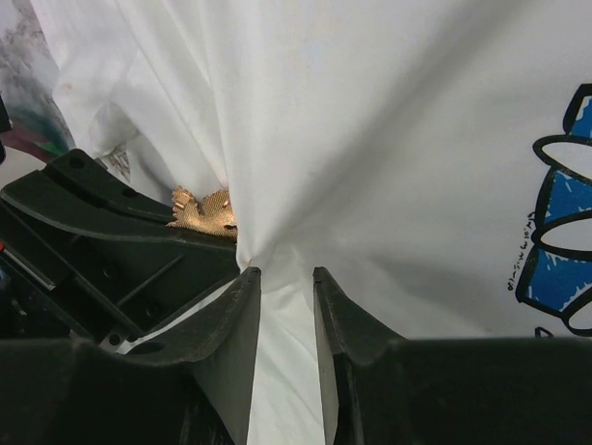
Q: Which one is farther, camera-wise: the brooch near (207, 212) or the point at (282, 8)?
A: The brooch near (207, 212) is more distant.
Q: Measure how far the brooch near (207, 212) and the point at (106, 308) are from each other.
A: It comes to 7.3cm.
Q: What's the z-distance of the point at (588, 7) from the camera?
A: The camera is 8.9cm from the point at (588, 7).
